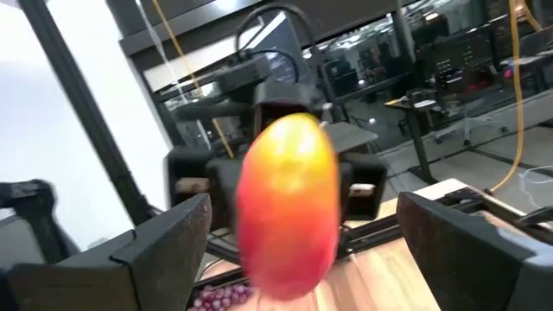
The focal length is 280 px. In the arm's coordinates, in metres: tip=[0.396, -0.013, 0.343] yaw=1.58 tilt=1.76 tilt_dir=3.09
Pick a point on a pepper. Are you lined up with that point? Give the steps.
Pepper: at (289, 203)
Where the gripper would land if lowered straight down: (309, 203)
Offset right in the picture ≈ -0.007 m
Offset up in the picture ≈ -0.002 m
Picture right, in the arm's axes = (cos(yaw), sin(yaw)) = (cos(1.58), sin(1.58)) = (-0.009, 1.000)
Picture up, in the arm's axes = (-sin(yaw), cos(yaw)) = (-1.000, -0.009)
Move = offset right × picture right + offset up × picture up = -0.007 × (-0.009, 1.000) + (-0.002) × (-1.000, -0.009) = (0.002, -0.007) m
Goal = tip + move = (0.396, -0.013) + (0.002, -0.007) = (0.398, -0.020) m
Length of the move = √(0.002² + (-0.007)²) = 0.007 m
Lined up (within 0.02 m)? 0.007 < 0.02, so yes
